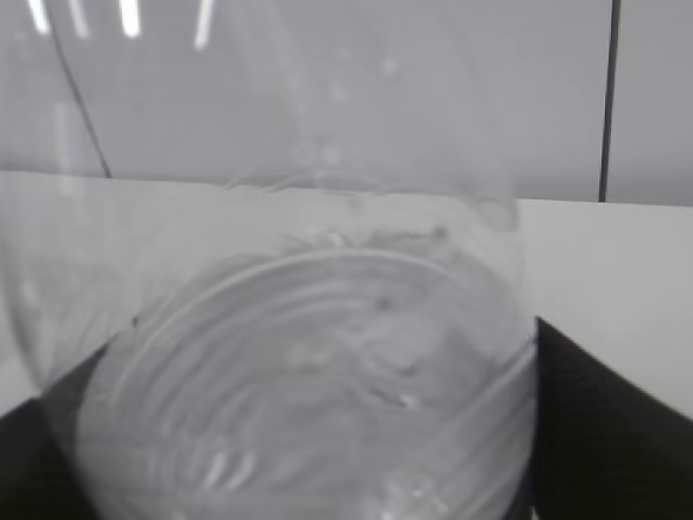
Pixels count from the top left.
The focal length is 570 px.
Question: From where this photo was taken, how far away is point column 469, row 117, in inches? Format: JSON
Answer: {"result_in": 14.4}

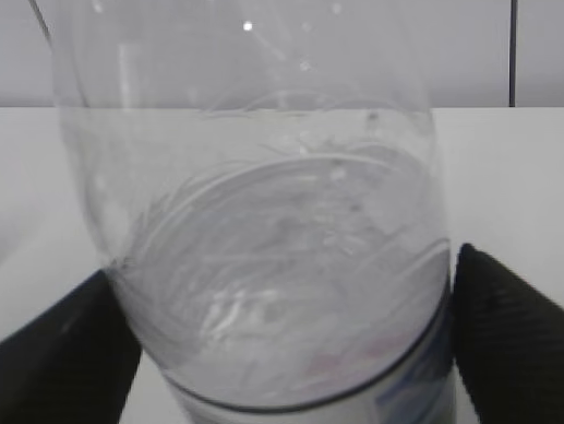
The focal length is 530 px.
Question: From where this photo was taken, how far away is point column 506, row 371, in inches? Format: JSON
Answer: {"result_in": 3.5}

